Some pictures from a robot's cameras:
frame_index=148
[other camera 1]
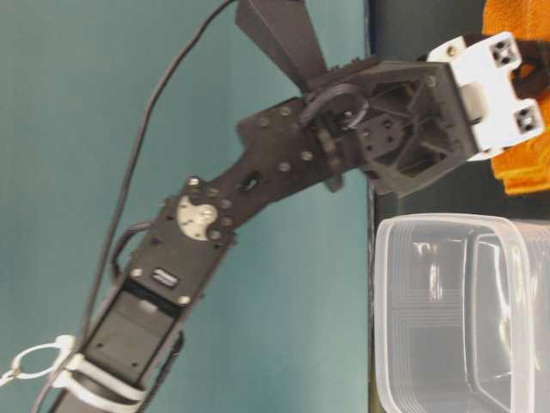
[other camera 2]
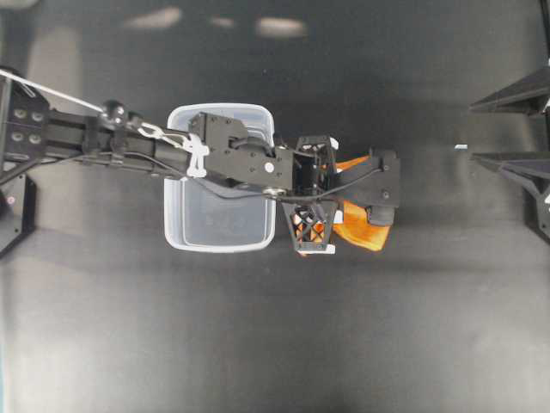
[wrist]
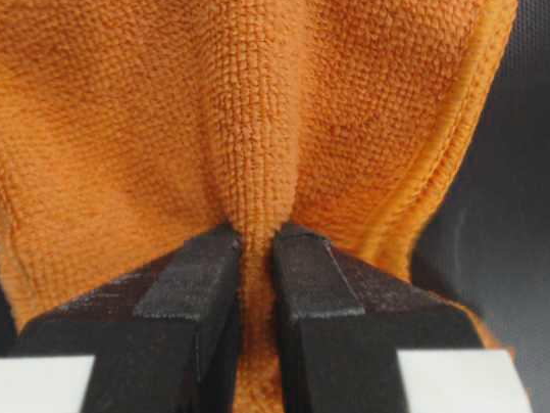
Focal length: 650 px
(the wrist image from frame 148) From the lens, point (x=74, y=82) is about 15 cm away.
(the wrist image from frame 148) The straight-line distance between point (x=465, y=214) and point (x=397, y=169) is 2 cm.
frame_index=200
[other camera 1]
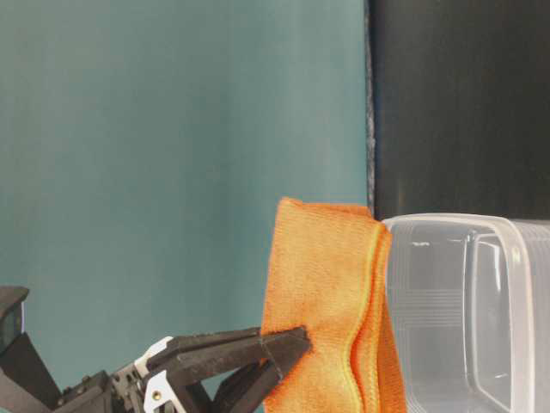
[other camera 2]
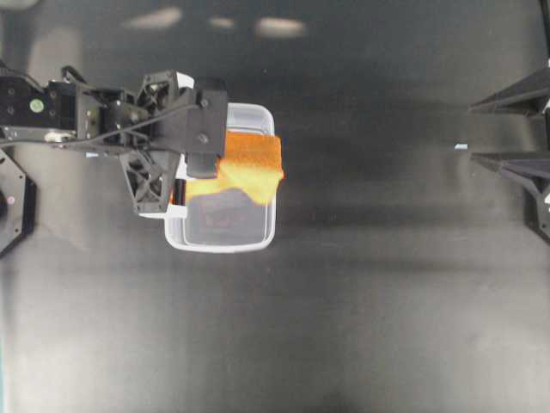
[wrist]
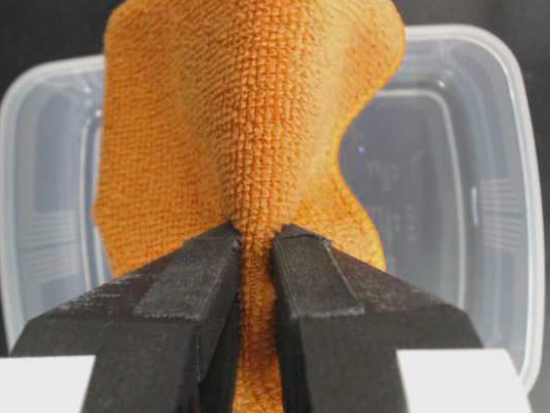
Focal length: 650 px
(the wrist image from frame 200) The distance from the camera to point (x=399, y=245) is 30 cm.
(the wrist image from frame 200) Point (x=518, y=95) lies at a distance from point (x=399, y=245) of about 8 cm.
